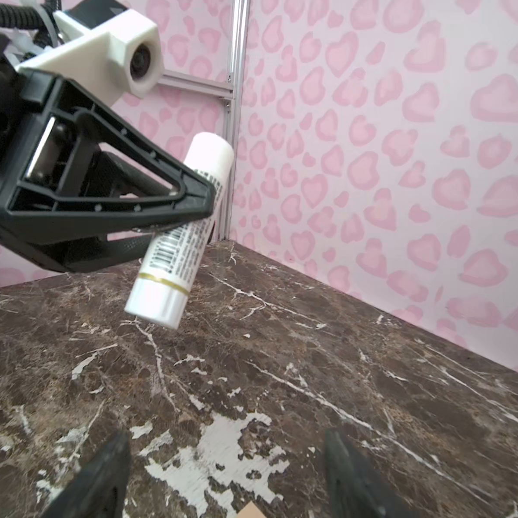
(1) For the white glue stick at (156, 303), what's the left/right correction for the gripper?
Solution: left 2.7 cm
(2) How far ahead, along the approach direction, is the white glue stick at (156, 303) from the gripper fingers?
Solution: 3.9 cm
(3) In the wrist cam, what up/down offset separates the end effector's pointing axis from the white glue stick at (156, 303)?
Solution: up 1.8 cm
